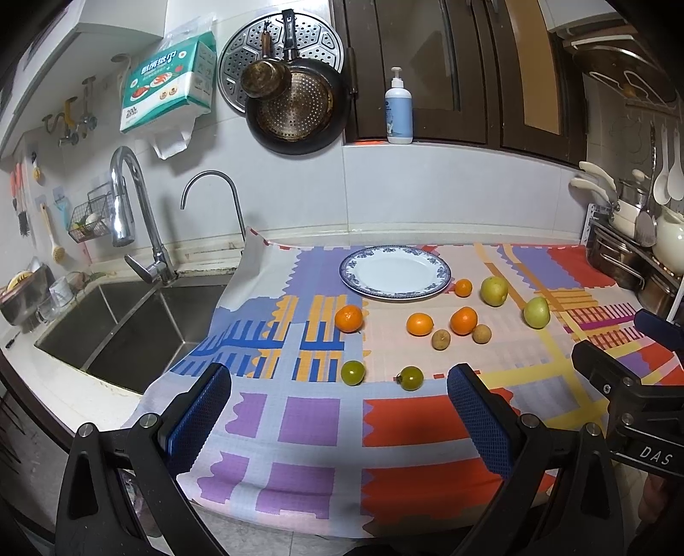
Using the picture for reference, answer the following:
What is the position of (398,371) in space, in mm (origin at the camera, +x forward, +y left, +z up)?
(305, -73, -99)

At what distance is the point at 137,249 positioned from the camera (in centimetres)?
67.5

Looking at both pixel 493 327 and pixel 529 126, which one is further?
pixel 529 126

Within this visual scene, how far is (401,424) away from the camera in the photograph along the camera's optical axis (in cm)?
24.3

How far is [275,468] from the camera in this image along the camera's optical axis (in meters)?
0.208

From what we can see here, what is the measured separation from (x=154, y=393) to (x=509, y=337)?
521mm

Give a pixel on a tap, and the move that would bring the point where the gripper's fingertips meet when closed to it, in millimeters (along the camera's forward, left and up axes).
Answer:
(128, 214), offset (231, 394, 178)

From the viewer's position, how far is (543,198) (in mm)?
503

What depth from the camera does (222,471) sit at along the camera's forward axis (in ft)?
0.651

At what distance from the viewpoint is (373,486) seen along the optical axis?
18.7 cm

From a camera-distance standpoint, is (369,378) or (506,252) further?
(506,252)

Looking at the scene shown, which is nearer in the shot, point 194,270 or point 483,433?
point 483,433

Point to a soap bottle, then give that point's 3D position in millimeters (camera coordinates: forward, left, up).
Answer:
(399, 109), at (452, -128, 384)

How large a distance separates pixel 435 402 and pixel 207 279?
22.32 inches

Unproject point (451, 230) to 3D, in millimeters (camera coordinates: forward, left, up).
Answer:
(579, -269, 144)

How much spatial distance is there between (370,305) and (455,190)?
0.351 metres

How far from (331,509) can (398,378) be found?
160 millimetres

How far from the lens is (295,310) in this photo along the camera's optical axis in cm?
43.0

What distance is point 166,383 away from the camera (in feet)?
1.006

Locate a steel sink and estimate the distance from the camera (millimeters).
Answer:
(124, 325), 457 millimeters
